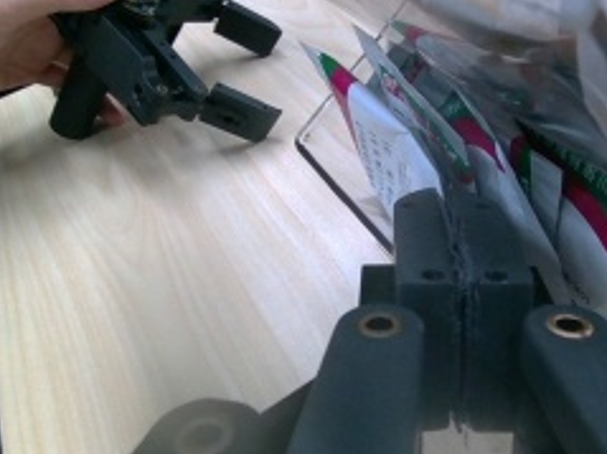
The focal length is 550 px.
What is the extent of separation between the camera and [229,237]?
0.279m

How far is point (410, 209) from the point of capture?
10.3 centimetres

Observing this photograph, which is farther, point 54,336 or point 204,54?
point 204,54

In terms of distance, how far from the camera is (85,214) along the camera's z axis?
323 mm

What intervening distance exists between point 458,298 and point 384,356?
0.021m

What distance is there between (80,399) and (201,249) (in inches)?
3.16

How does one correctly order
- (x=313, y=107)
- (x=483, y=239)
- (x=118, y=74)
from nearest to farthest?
(x=483, y=239) < (x=118, y=74) < (x=313, y=107)

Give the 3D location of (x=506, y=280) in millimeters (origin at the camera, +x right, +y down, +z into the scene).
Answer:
(29, 8, 76)

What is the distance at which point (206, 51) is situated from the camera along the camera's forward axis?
0.415 metres

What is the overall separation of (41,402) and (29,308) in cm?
5.6

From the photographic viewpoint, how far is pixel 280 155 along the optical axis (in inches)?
12.27

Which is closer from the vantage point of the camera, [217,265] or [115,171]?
[217,265]

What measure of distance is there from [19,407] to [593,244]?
9.12 inches

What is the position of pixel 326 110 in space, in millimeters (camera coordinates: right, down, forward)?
(15, -70, 331)

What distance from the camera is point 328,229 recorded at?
0.264m

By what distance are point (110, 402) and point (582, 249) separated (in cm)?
19.6

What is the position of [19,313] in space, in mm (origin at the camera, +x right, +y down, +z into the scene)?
(-130, 40, 284)

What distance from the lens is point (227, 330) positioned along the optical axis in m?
0.242

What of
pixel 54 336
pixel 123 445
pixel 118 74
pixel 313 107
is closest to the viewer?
pixel 123 445

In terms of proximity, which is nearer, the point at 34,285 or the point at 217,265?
the point at 217,265

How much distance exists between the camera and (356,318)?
0.236 ft

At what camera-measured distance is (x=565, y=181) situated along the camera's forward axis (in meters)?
0.108

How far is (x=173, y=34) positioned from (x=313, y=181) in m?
0.157
